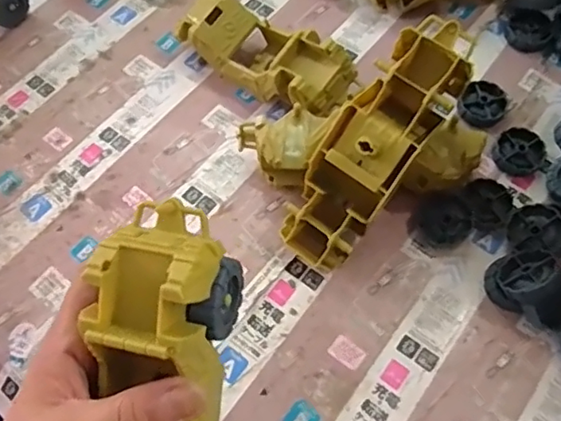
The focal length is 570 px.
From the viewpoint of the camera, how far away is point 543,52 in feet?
1.669

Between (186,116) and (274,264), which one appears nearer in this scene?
(274,264)

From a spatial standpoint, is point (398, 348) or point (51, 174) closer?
point (398, 348)

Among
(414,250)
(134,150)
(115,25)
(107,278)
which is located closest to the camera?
(107,278)

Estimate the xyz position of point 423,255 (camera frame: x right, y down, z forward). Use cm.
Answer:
(10.5, 3.4, 42.4)

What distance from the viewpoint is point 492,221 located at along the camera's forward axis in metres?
0.431

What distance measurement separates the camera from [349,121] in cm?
38.2

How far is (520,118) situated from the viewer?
48.1 cm

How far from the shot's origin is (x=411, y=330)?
15.75 inches

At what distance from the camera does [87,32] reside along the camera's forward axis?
1.756 ft

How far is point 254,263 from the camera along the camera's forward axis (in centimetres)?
41.8

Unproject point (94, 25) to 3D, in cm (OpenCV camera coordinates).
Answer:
(-17.6, -17.3, 54.0)

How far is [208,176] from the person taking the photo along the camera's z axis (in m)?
0.454

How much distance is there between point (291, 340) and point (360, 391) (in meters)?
0.056

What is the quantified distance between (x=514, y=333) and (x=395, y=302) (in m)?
0.084

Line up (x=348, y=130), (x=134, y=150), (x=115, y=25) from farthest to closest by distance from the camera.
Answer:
(x=115, y=25) > (x=134, y=150) > (x=348, y=130)

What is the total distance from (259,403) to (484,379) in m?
0.151

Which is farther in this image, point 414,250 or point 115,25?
point 115,25

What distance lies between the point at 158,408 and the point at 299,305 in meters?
0.181

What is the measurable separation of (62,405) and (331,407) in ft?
0.618

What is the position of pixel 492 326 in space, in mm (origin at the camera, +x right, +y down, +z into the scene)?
(148, 82, 404)

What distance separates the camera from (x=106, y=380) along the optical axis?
0.856ft

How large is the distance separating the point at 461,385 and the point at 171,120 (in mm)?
303
